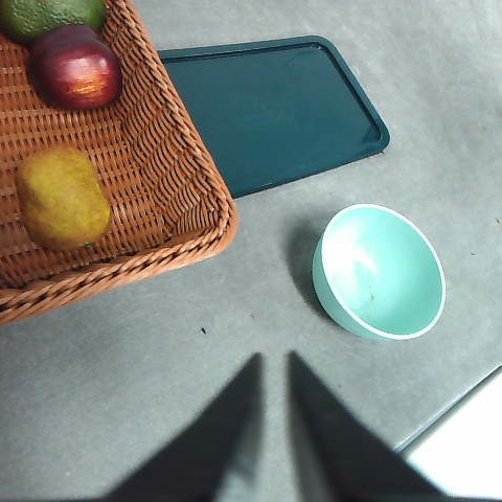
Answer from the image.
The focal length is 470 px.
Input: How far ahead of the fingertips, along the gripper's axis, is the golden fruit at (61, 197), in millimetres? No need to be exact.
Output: 194 millimetres
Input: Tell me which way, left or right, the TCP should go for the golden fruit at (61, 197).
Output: left
